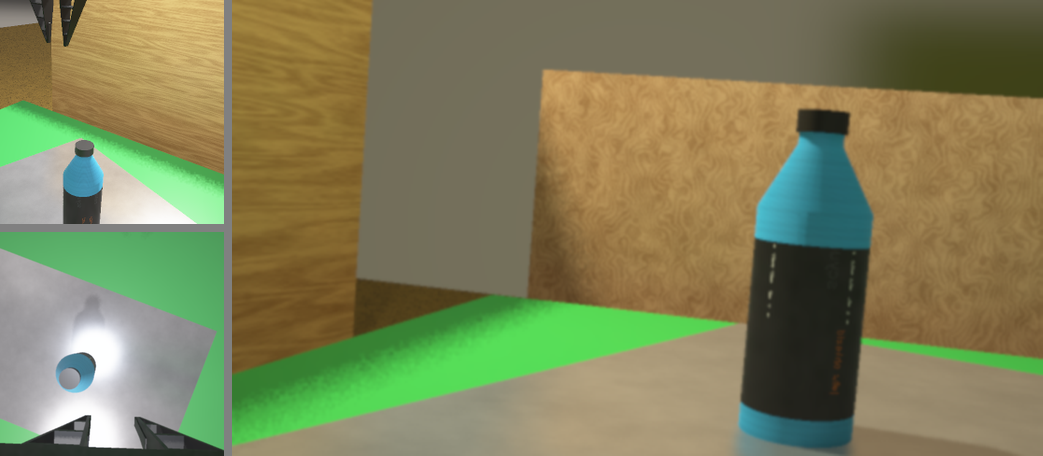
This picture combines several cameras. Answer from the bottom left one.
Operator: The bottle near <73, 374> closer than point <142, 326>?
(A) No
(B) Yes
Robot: B
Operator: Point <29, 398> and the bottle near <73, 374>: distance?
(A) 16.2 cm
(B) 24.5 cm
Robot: B
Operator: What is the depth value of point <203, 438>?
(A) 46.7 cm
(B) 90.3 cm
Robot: A
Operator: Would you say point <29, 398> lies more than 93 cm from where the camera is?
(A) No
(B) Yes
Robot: A
